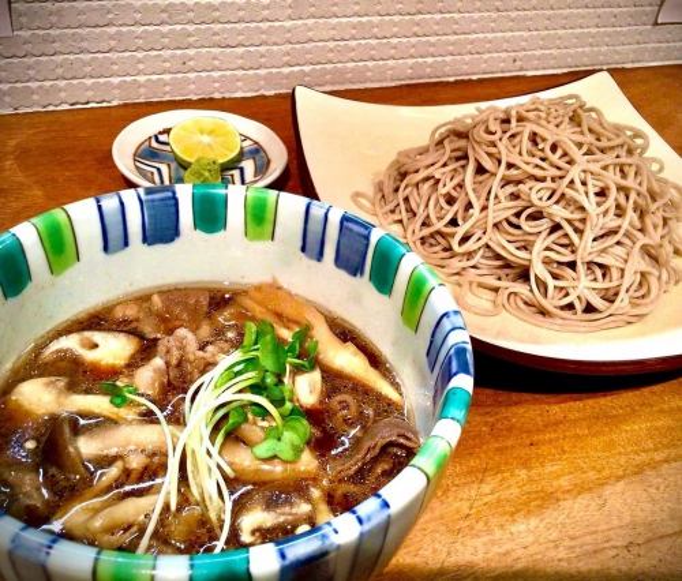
Taking its longest dimension, the small ceramic dish at [162, 165] measures about 9.0cm.
From one end to the other, the green citrus wedge is roughly 3.7cm.
